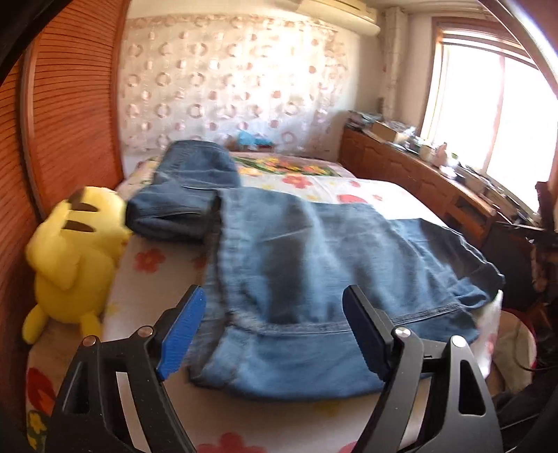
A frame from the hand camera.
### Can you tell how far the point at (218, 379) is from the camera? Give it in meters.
Estimated at 0.114 m.

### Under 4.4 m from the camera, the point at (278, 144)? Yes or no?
yes

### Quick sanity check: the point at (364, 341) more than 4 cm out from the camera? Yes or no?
yes

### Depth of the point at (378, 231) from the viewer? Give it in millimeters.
Roughly 298 mm from the viewpoint.

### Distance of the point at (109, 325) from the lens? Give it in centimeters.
It's about 15.6 cm away.

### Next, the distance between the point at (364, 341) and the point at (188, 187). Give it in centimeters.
Somewhere around 28.8 cm.

